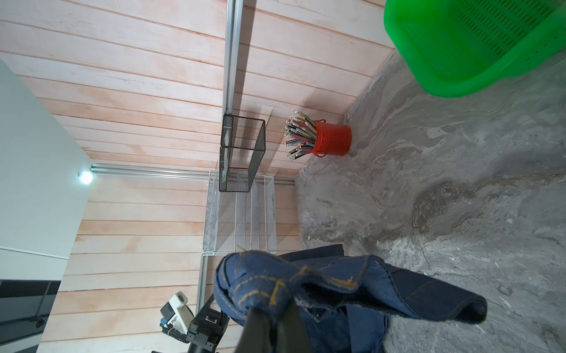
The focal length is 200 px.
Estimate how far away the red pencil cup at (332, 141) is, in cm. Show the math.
Real span ≈ 8.5 cm
Edge pixels: (331, 154), (334, 124)
Span in pixels = √((334 − 331)² + (154 − 124)²) = 30 px
Depth = focal length × real span / span in pixels = 200 × 8.5 / 30 = 56.7 cm
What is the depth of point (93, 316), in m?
0.69
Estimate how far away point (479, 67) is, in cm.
28.5
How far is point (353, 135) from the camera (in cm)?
58.4
